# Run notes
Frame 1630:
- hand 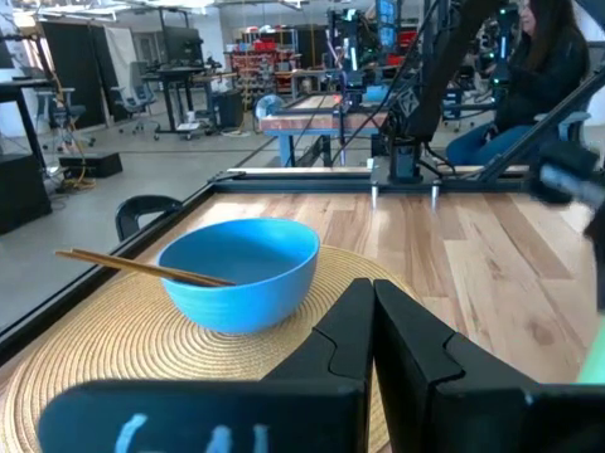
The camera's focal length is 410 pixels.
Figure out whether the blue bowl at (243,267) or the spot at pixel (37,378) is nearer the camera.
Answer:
That's the spot at pixel (37,378).
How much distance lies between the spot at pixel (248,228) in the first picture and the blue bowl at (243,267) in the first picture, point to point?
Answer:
~0.045 m
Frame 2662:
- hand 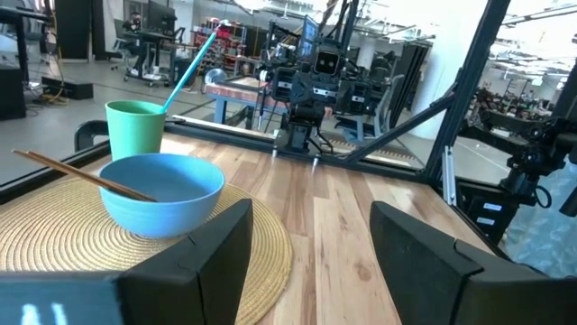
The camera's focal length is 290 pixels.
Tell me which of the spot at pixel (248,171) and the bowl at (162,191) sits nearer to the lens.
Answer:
The bowl at (162,191) is nearer the lens.
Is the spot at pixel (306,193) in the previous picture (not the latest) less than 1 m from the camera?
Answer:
yes
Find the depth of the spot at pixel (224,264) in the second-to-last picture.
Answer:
It's 0.467 m away.
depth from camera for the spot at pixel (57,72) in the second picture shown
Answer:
It's roughly 4.300 m from the lens.
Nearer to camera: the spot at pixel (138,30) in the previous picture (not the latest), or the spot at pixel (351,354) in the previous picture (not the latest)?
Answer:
That would be the spot at pixel (351,354) in the previous picture (not the latest).
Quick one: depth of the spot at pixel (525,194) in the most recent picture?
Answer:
The depth is 0.805 m.
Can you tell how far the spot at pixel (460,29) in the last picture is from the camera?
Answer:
Somewhere near 4.236 m.
